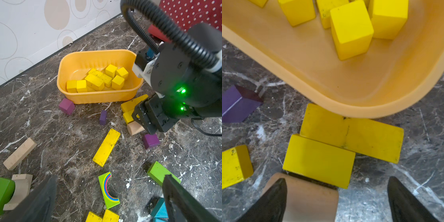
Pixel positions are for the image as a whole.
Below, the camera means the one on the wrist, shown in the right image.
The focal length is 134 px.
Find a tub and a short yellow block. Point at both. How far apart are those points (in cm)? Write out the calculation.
Tub: at (353, 111), depth: about 7.0 cm
Short yellow block: at (318, 161), depth: about 11.8 cm
Gap in the image plane: about 4.9 cm
Depth gap = 11.8 - 7.0 = 4.8 cm
Straight-line distance = sqrt(gap in the image plane^2 + depth gap^2) = sqrt(4.9^2 + 4.8^2) = 6.9 cm
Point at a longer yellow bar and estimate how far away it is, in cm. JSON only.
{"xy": [372, 141], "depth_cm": 11.8}
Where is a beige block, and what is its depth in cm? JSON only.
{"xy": [310, 200], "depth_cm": 10.4}
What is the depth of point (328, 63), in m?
0.138
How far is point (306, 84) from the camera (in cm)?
7.2
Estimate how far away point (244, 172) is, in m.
0.122
